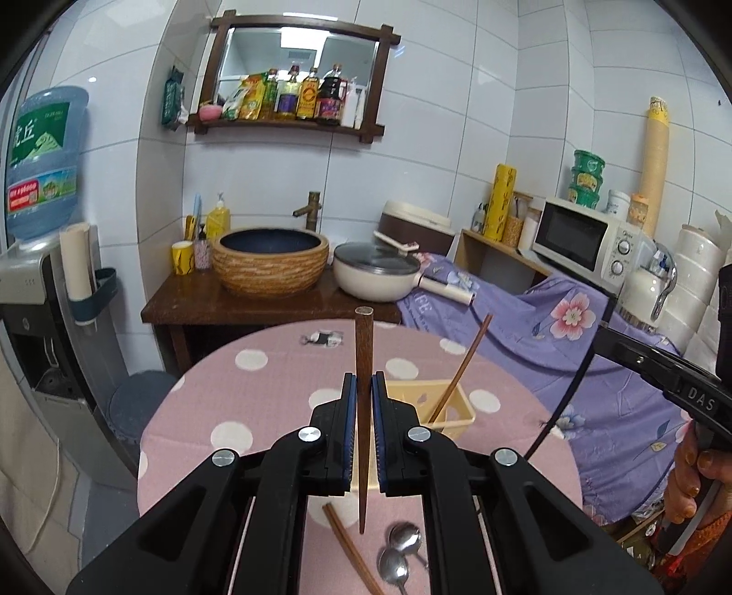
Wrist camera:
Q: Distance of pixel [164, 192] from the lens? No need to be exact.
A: around 71 cm
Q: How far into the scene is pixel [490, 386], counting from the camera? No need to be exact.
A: around 58 cm
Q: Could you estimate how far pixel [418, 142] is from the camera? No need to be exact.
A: around 106 cm
